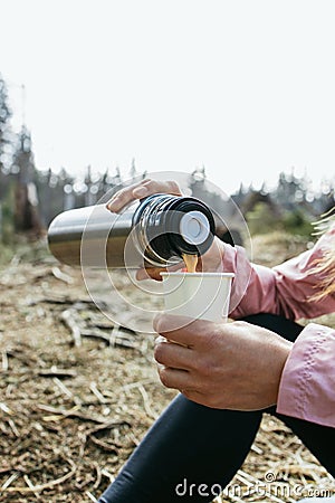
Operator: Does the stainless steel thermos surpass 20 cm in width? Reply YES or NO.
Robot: NO
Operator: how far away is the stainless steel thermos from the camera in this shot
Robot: 104.9 cm
